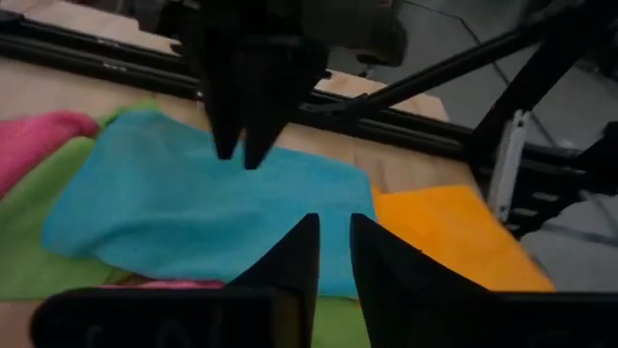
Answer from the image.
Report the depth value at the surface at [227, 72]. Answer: 8.0 in.
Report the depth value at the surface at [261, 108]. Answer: 7.3 in.
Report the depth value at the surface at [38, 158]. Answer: 10.7 in.
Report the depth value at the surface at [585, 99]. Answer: 129.9 in.
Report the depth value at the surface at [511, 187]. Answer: 16.9 in.
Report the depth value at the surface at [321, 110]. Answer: 17.6 in.
